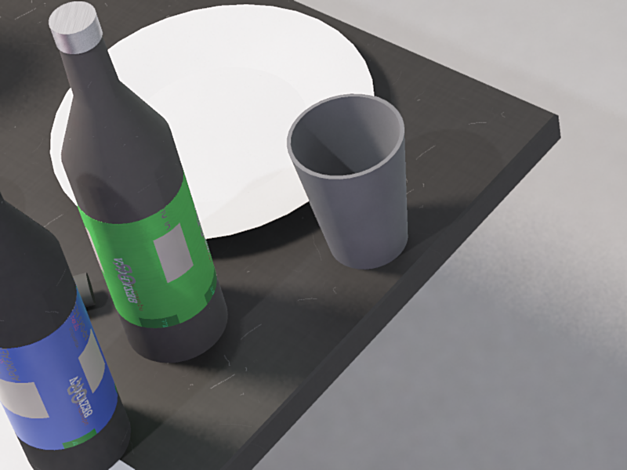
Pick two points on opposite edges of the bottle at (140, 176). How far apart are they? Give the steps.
True span ~ 7.5 cm
Endpoints: (75, 200), (180, 162)
Span in pixels = sqrt((180 - 75)**2 + (200 - 162)**2) = 112 px
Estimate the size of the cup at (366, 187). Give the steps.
True span ~ 12.8 cm
Endpoints: (328, 98), (397, 256)
Span in pixels = sqrt((397 - 328)**2 + (256 - 98)**2) = 172 px
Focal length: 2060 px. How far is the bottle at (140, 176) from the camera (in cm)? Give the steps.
Depth = focal length * true span / span in pixels = 2060 * 7.5 / 112 = 137.9 cm
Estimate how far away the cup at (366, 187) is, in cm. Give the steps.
Depth = focal length * true span / span in pixels = 2060 * 12.8 / 172 = 153.3 cm
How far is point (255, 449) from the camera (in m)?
1.431
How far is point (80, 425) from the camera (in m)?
1.381
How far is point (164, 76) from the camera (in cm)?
167.6
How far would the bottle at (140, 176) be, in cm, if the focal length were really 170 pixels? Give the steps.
Depth = focal length * true span / span in pixels = 170 * 7.5 / 112 = 11.4 cm
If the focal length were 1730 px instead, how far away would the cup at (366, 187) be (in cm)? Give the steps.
Depth = focal length * true span / span in pixels = 1730 * 12.8 / 172 = 128.7 cm
